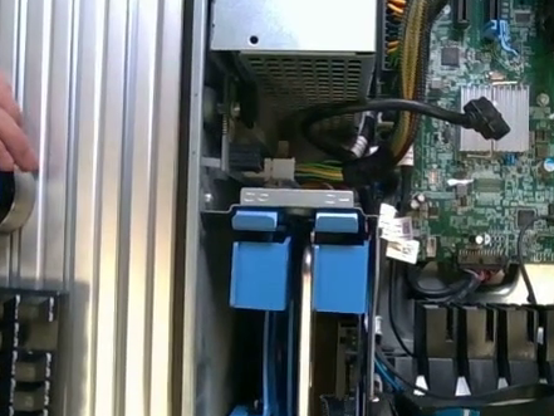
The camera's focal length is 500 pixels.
1. Tell me the distance from the viewpoint to pixel (50, 126). Give it in inches. Roughly is fine. Digits only.
15
2. If I'm looking through this camera, how far away is pixel (261, 362)? Give it in inches. Roughly is fine. Digits only.
9
3. How much larger is the depth of pixel (475, 318) than that of pixel (339, 201)? Give it in inches. Roughly is fine. Digits only.
2
4. Which is farther out, pixel (422, 140) or pixel (179, 55)?
pixel (179, 55)
5. how far away is pixel (24, 185) from the camera in this shot
Give it in inches. Roughly is fine. Digits only.
15
6. Any idea how far pixel (422, 140) is from pixel (261, 362)? Give it in inches. Roughly is fine. Digits only.
7
7. Between pixel (179, 55) and pixel (50, 126), how far is it? Give it in inches. Roughly is fine. Digits only.
4
